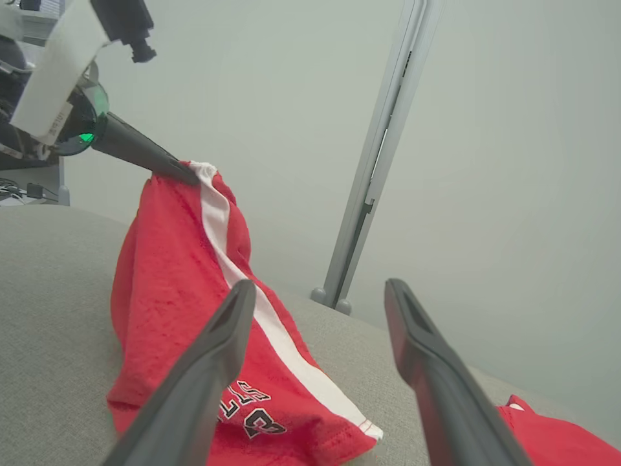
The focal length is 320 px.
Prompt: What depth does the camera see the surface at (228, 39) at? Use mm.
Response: 801 mm.

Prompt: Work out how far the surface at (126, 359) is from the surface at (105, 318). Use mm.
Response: Best guess: 137 mm.

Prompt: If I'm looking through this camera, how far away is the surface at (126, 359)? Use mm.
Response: Its depth is about 216 mm.

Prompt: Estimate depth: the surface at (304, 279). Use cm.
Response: I'd estimate 85.4 cm.

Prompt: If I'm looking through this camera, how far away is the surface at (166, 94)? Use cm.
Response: The camera is 89.2 cm from the surface at (166, 94).

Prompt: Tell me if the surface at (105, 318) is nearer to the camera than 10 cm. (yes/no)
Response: No.

